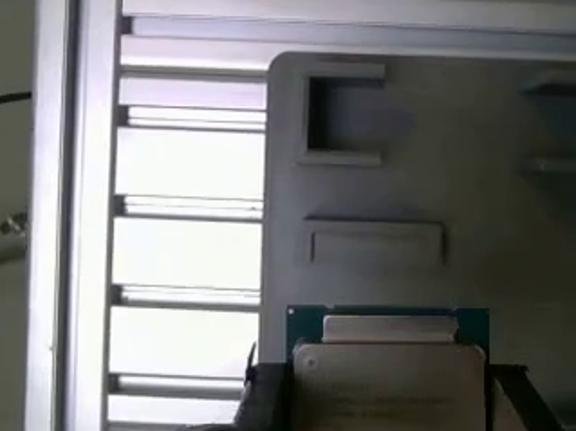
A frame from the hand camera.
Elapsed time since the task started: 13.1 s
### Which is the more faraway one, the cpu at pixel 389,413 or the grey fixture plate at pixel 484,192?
Looks like the grey fixture plate.

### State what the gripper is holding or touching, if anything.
The gripper is holding a computer processor with a metal lid and a green edge.

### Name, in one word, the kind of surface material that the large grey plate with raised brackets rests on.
Metal

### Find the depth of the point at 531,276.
Around 11.9 inches.

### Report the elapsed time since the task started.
13.1 s

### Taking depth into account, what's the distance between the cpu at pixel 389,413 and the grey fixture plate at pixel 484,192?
Around 6.5 inches.

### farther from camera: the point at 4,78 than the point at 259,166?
Yes.

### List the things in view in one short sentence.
In view are a processor, dark gripper fingers, a grey plate with raised brackets, and a slotted silver metal surface.

